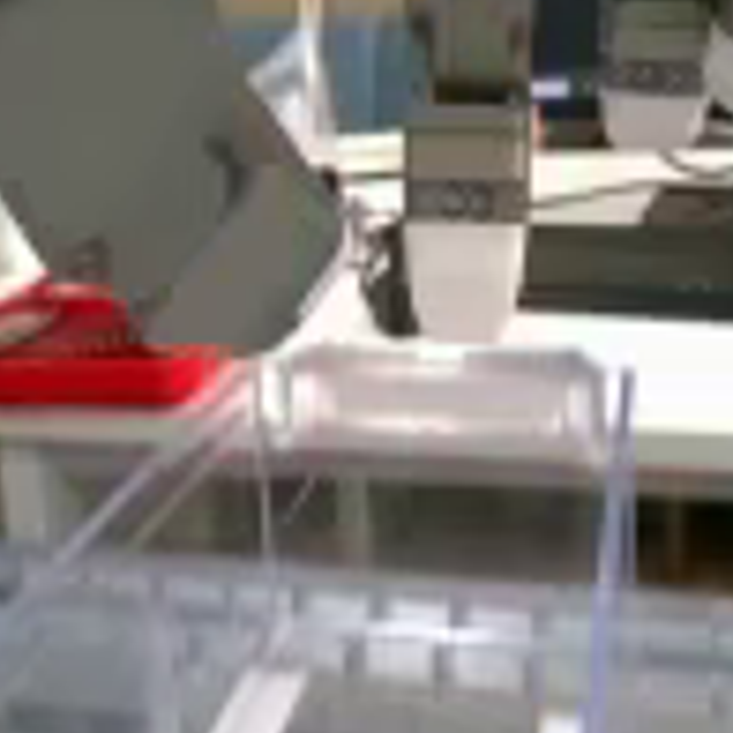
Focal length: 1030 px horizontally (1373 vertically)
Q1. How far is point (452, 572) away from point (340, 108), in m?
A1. They're about 2.219 metres apart.

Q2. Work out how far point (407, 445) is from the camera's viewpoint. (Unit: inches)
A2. Point (407, 445) sits about 11.0 inches away.

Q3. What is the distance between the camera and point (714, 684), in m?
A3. About 0.267 metres from the camera.

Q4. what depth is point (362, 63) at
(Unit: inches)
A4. It's about 94.6 inches away.

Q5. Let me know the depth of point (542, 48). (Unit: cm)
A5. 93.6 centimetres or so.

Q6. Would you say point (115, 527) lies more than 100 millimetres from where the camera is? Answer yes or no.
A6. Yes

